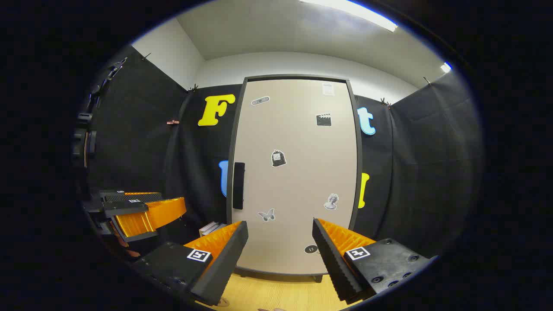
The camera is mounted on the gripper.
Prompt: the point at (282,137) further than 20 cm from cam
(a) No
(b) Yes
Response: (b)

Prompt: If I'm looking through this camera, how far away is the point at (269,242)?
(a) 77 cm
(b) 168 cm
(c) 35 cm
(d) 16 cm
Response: (c)

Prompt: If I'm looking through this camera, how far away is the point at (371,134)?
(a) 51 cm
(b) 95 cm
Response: (b)

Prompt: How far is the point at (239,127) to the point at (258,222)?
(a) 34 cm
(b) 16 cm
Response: (a)

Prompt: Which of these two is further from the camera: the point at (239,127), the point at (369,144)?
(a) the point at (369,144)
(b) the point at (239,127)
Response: (a)

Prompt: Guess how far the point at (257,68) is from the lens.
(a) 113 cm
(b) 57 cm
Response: (a)

